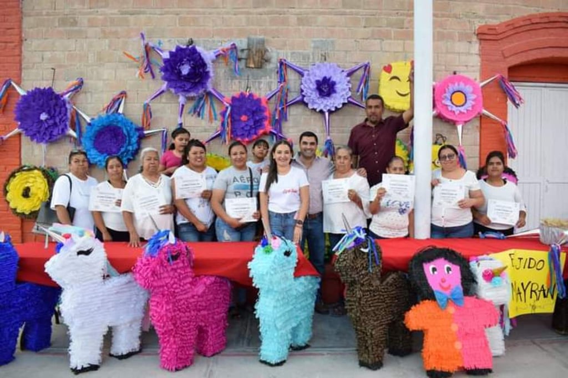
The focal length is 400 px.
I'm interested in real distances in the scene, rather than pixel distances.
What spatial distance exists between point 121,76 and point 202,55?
112 centimetres

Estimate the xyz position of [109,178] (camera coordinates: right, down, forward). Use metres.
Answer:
(-1.74, -0.11, 4.02)

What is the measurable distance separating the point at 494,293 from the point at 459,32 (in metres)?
3.71

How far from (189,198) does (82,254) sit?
1.16 meters

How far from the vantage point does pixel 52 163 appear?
5.14m

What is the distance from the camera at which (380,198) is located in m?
3.63

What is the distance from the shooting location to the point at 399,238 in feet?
12.3

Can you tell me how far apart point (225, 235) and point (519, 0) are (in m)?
4.99

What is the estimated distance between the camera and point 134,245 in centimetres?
348

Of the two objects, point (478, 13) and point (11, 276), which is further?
point (478, 13)

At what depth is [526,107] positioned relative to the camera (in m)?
5.64

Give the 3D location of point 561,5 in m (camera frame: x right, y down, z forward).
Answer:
(3.77, -2.49, 5.46)

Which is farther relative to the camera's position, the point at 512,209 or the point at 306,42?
the point at 306,42

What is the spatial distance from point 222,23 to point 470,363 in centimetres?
456

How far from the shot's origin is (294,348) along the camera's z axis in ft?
11.0

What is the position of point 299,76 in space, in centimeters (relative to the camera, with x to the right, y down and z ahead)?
(20, -144, 515)

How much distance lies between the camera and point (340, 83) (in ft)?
16.6

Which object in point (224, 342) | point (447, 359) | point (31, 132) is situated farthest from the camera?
point (31, 132)

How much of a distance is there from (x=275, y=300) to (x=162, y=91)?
3294 mm

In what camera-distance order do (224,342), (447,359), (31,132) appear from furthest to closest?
(31,132), (224,342), (447,359)

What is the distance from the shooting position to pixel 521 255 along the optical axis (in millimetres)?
3270

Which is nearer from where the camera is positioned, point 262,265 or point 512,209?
point 262,265

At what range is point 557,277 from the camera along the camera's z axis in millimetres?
3283
